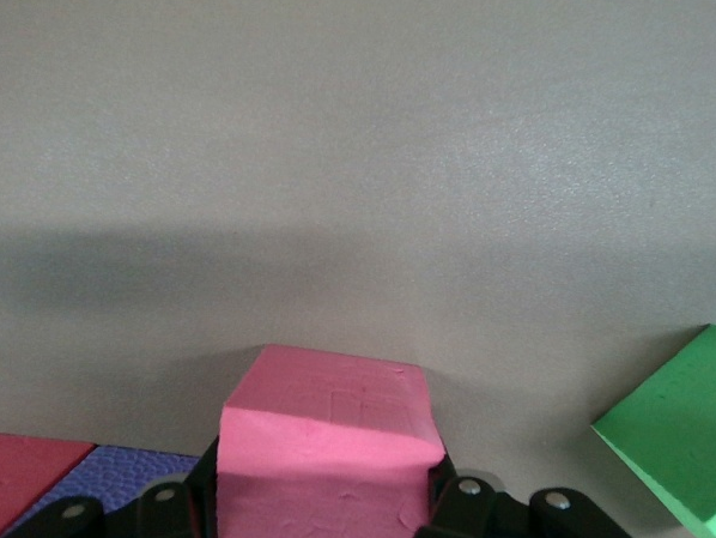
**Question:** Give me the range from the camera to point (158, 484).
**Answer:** Somewhere near 11.5 centimetres.

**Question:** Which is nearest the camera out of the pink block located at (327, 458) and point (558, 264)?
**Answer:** It looks like the pink block located at (327, 458) is nearer.

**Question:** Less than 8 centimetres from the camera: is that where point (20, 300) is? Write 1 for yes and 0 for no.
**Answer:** 0

